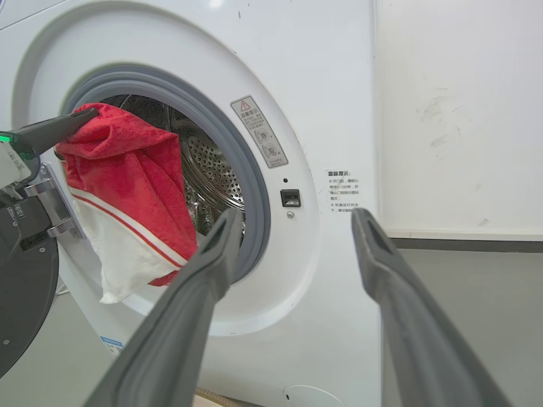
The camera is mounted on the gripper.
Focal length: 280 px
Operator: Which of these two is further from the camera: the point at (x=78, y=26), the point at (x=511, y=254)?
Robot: point at (x=511, y=254)
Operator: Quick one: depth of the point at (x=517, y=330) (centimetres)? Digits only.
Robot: 59.0
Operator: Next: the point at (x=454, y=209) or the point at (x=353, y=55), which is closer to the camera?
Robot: point at (x=353, y=55)
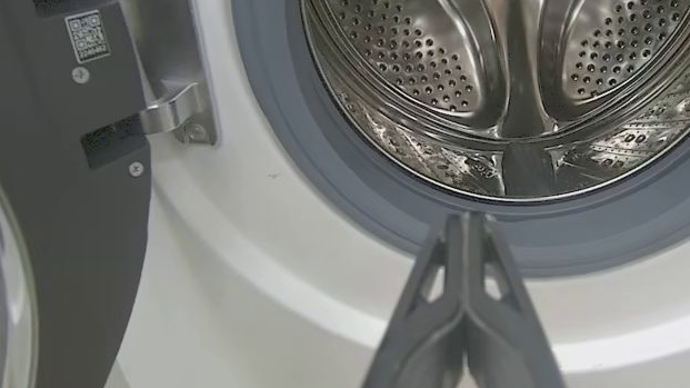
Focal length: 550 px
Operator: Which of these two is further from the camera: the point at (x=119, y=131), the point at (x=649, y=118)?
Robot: point at (x=649, y=118)
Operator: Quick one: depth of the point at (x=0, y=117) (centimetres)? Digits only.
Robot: 26.1
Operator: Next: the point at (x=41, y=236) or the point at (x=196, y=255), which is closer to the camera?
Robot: point at (x=41, y=236)
